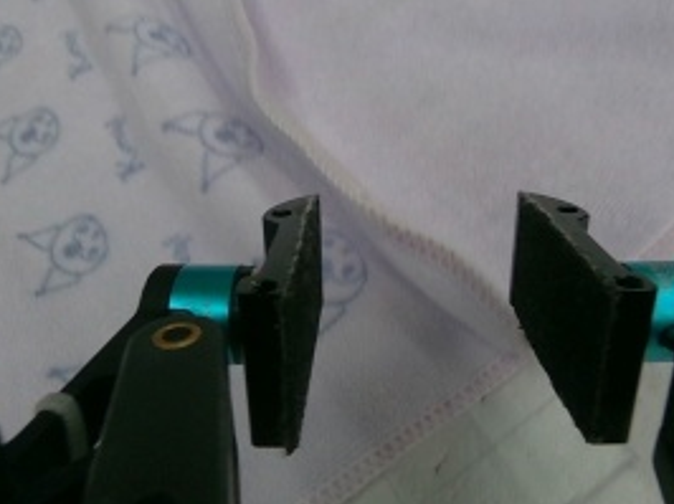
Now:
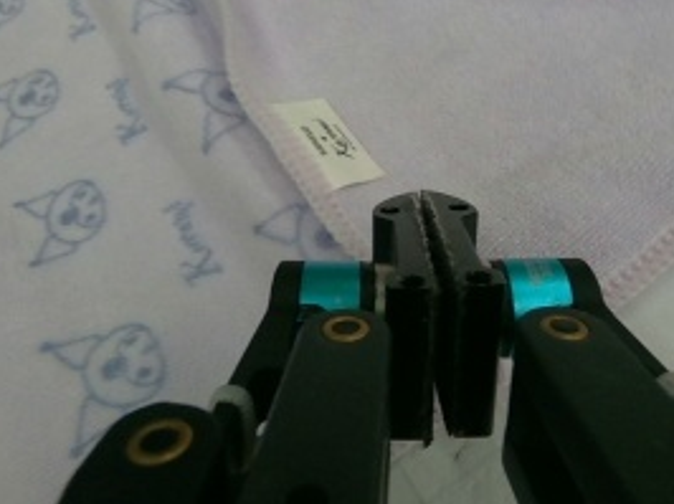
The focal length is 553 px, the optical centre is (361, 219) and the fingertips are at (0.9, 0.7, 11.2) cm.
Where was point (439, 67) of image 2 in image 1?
[421, 110]
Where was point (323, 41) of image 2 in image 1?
[313, 86]
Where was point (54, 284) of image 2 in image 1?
[59, 314]
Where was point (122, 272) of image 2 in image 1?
[125, 302]
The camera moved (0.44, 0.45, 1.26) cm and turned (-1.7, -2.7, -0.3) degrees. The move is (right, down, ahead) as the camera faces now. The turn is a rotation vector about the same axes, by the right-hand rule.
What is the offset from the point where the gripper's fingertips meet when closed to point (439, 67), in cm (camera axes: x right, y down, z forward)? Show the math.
Same point in image 1: (421, 110)
Lens distortion: small
Corrected for the turn = (421, 110) rotated by (1.7, 2.7, 0.3) degrees = (449, 92)
Shift in y = 92 − 67 = 25 px
Pixels from centre = 92 − 219 = -127 px
Depth = (focal length × move down − pixels from centre × move ahead) ÷ shift = (553 × 0.45 − (-127) × 1.26) ÷ 25 = (248.85 − (-160.02)) ÷ 25 = 408.87 ÷ 25 = 16.4 cm
Right of the camera = (x − centre x) × depth ÷ focal length = (439 − 361) × 16.4 ÷ 553 = 2.3 cm
Down from the camera = (y − centre y) × depth ÷ focal length = (67 − 219) × 16.4 ÷ 553 = -4.5 cm
From the fingertips = (right, down, depth) − fingertips = (2.3, -4.5, 16.4) − (0.9, 0.7, 11.2) = (1.4, -5.2, 5.2) cm
Between the fingers? no
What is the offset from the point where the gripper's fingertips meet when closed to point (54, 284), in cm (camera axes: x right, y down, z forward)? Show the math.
Same point in image 1: (59, 314)
Lens distortion: small
Corrected for the turn = (59, 314) rotated by (1.7, 2.7, 0.3) degrees = (93, 294)
Shift in x = 93 − 54 = 39 px
Pixels from centre = 93 − 361 = -268 px
Depth = (focal length × move right − pixels from centre × move ahead) ÷ shift = (553 × 0.44 − (-268) × 1.26) ÷ 39 = (243.32 − (-337.68)) ÷ 39 = 581 ÷ 39 = 14.9 cm
Right of the camera = (x − centre x) × depth ÷ focal length = (54 − 361) × 14.9 ÷ 553 = -8.3 cm
Down from the camera = (y − centre y) × depth ÷ focal length = (284 − 219) × 14.9 ÷ 553 = 1.8 cm
From the fingertips = (right, down, depth) − fingertips = (-8.3, 1.8, 14.9) − (0.9, 0.7, 11.2) = (-9.2, 1.1, 3.7) cm
Between the fingers? no
